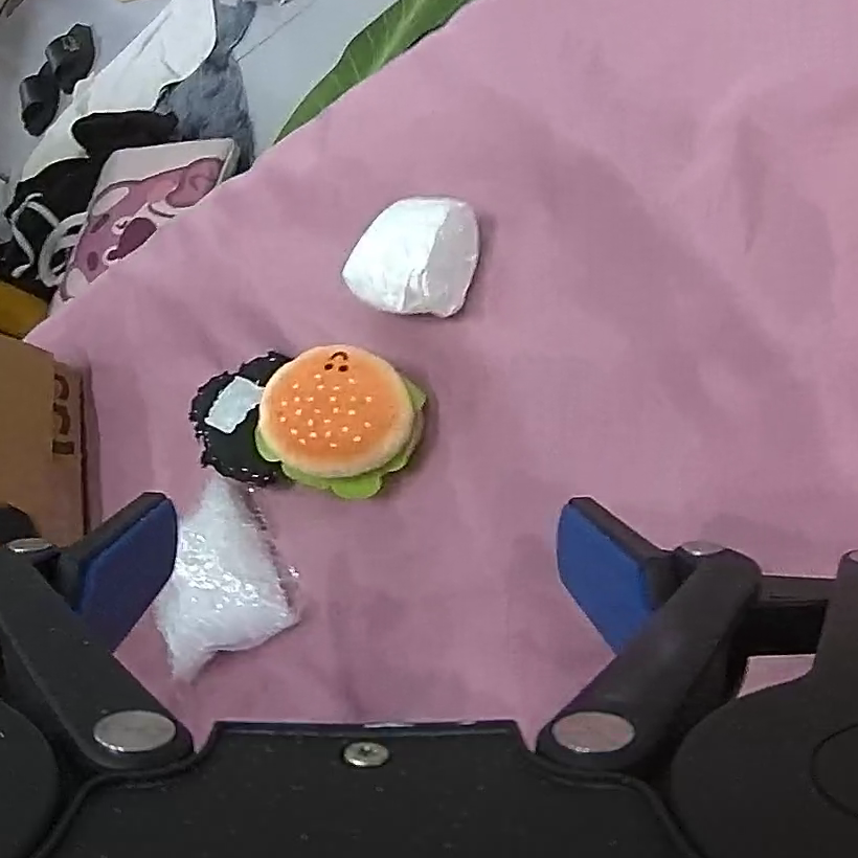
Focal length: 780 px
- Which has the larger depth value, the burger plush at (340, 420) or the pink bedcover at (816, 155)?
- the burger plush
- I'd like to know the width of the burger plush at (340, 420).
- around 60 millimeters
